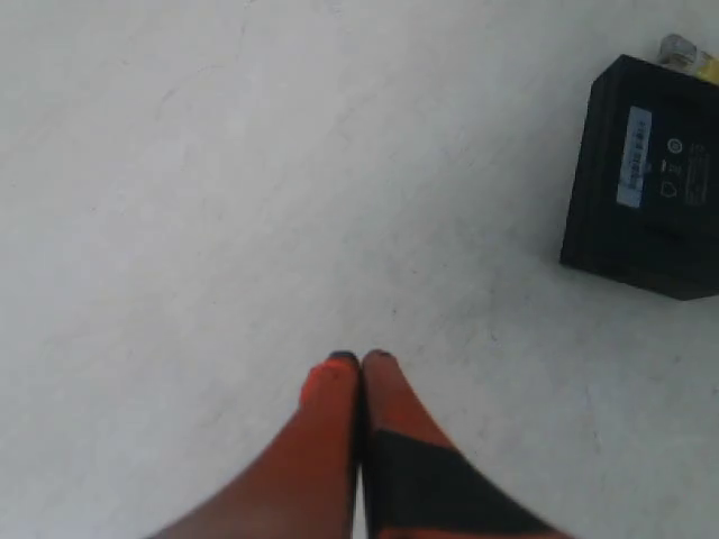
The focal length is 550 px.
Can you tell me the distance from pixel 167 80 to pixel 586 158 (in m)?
0.17

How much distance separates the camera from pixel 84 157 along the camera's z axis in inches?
8.11

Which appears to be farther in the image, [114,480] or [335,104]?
[335,104]

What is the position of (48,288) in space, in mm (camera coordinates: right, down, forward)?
(-107, 15, 193)

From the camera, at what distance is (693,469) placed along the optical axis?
207mm

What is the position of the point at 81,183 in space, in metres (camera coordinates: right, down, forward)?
(-0.101, -0.022, 0.204)

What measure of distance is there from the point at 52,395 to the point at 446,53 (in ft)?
0.65

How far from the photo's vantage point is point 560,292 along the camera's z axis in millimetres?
217

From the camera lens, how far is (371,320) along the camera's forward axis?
205 millimetres

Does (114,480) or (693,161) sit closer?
(114,480)

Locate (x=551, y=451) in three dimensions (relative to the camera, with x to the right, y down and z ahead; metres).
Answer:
(0.070, 0.075, 0.202)

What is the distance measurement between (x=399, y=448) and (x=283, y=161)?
0.15 metres

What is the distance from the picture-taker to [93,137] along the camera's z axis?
0.21 metres

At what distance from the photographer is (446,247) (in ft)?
0.71

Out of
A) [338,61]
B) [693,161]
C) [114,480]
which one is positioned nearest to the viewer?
[114,480]

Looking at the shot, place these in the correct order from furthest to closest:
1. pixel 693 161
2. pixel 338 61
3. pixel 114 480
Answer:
pixel 338 61, pixel 693 161, pixel 114 480

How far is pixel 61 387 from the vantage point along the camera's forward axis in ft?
0.61

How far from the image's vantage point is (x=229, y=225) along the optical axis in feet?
0.68

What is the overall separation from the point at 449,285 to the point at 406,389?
117 millimetres

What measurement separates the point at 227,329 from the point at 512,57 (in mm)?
164

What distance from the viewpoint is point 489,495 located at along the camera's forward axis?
0.07 metres

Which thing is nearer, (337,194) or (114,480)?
(114,480)
